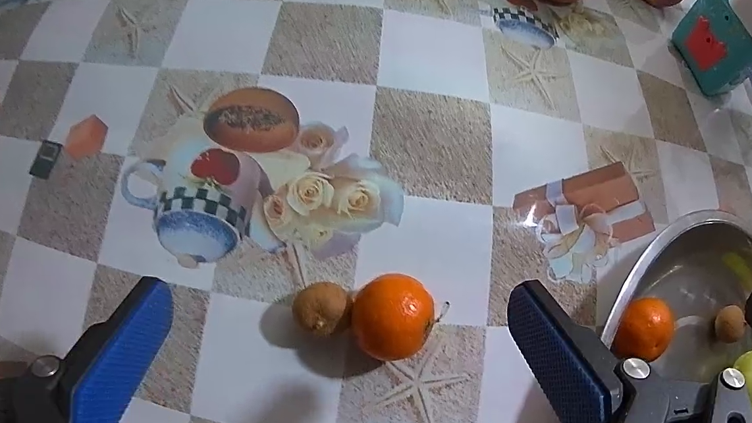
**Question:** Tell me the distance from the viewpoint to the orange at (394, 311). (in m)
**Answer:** approximately 0.146 metres

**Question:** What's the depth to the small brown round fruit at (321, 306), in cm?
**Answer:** approximately 15.6 centimetres

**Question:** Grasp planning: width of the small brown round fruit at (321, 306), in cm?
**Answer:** approximately 2.4 centimetres

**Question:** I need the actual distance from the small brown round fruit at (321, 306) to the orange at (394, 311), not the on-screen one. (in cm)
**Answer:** approximately 3.0 centimetres

